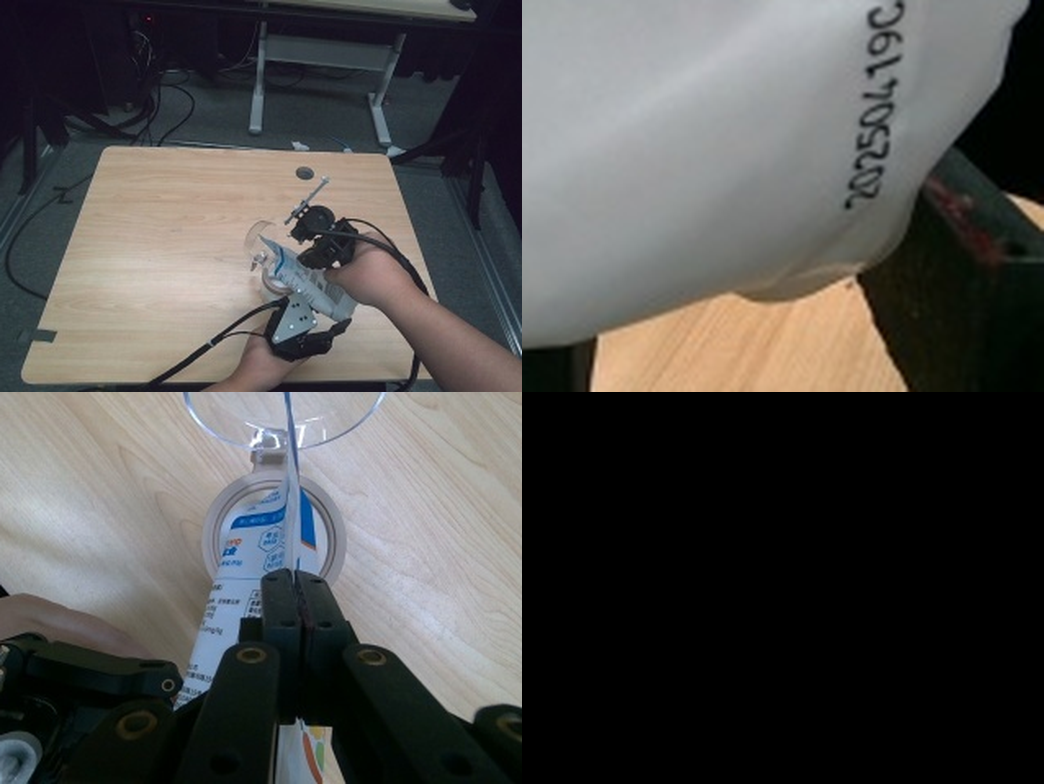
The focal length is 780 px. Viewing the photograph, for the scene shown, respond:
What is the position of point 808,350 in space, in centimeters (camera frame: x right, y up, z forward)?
(0.7, -5.2, 27.0)

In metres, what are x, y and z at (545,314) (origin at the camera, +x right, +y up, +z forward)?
(-0.020, -0.010, 0.063)

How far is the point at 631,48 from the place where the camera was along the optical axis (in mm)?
62

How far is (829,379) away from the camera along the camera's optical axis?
26.0cm

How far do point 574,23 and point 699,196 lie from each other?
0.02 metres

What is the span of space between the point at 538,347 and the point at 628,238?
13mm

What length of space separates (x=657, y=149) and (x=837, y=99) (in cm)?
1.5

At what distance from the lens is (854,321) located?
285mm

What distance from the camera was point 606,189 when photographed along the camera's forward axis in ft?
0.20

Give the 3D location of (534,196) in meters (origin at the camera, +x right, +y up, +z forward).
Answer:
(-0.020, 0.000, 0.060)

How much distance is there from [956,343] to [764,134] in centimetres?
3.2

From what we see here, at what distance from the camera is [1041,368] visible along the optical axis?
8.1cm

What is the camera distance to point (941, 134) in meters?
0.07

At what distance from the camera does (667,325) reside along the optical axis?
0.27 m

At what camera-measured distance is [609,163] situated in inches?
2.39

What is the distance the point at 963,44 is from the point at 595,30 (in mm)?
32

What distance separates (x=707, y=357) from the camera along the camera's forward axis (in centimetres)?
25.8
